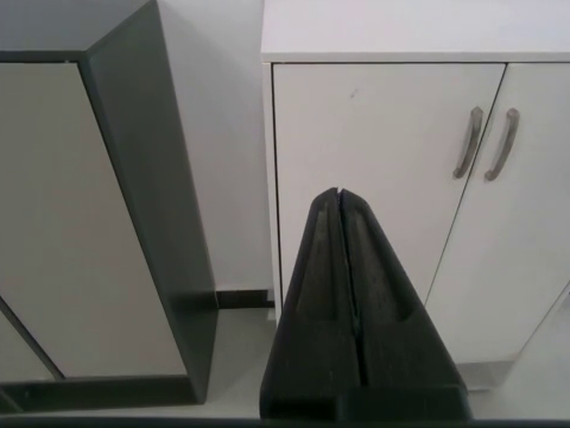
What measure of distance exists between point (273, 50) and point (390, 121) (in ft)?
0.49

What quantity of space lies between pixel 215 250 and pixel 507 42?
0.74 m

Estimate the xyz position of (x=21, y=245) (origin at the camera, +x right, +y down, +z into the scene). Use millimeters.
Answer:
(-364, 44, 556)

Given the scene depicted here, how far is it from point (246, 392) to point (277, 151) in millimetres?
697

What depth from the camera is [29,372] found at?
2.580 ft

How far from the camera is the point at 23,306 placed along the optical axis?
646mm

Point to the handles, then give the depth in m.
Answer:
(506, 146), 0.447 m

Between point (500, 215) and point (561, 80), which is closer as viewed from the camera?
point (561, 80)

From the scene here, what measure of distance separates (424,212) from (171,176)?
41.9cm

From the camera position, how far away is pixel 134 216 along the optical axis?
521 mm

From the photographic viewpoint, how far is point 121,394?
881 millimetres

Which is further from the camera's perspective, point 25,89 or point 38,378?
point 38,378

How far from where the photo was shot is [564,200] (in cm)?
51.4

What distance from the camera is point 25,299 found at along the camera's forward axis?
63.4cm

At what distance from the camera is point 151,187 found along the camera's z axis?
573 millimetres

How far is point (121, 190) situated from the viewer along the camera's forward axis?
0.49 meters

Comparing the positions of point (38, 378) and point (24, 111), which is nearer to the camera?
point (24, 111)

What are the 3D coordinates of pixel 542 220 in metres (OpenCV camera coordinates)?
(0.372, 0.010, 0.539)
